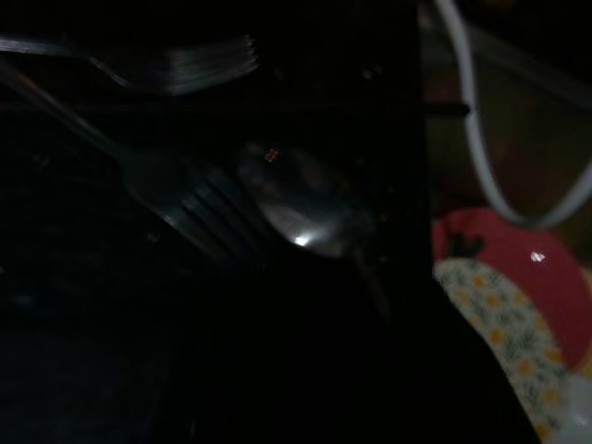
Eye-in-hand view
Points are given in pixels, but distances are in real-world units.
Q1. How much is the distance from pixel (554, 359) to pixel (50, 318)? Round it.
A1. 19 inches

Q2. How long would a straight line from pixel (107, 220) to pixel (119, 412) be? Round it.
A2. 2 inches

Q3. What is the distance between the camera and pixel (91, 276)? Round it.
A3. 4 inches

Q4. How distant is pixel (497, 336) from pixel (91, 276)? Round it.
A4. 17 inches

